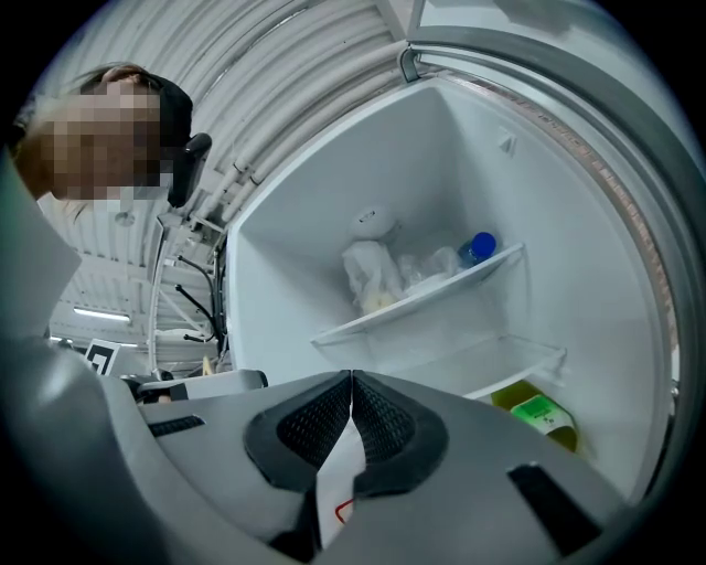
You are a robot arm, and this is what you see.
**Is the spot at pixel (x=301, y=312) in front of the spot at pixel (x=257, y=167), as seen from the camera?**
yes

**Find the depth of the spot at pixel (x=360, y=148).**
around 21.4 cm

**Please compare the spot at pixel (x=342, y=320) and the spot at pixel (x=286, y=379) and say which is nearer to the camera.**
the spot at pixel (x=286, y=379)

